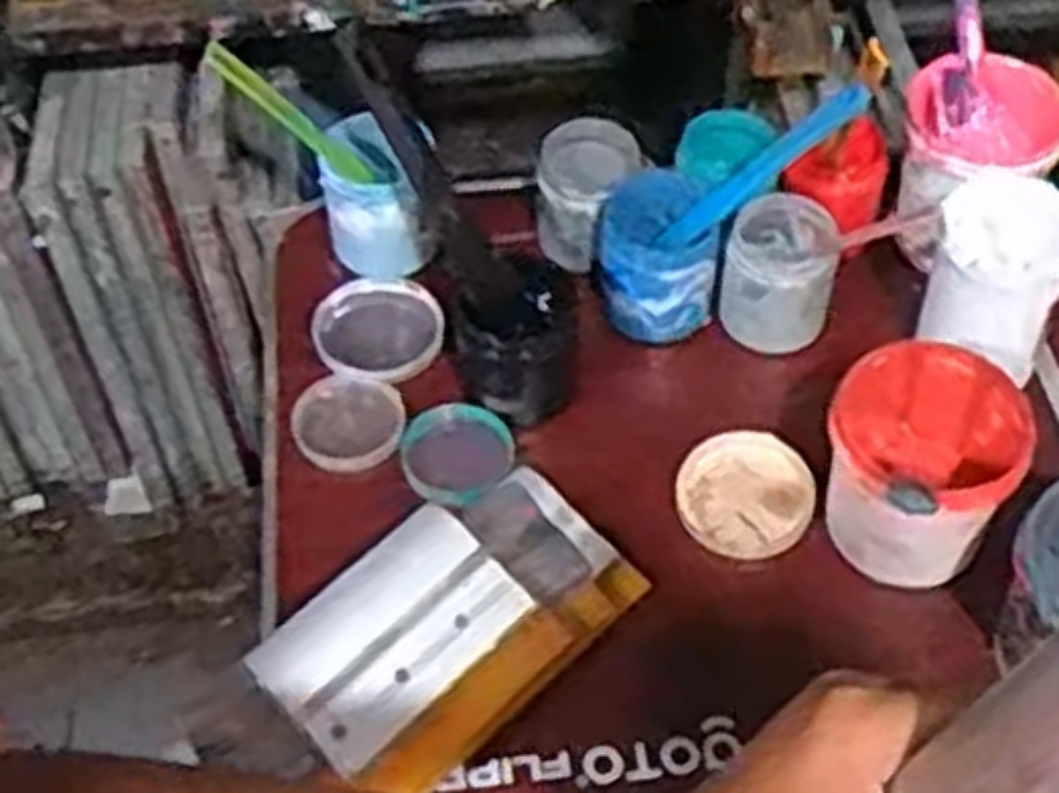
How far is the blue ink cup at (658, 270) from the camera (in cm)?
109.2
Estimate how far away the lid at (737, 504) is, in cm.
102.2
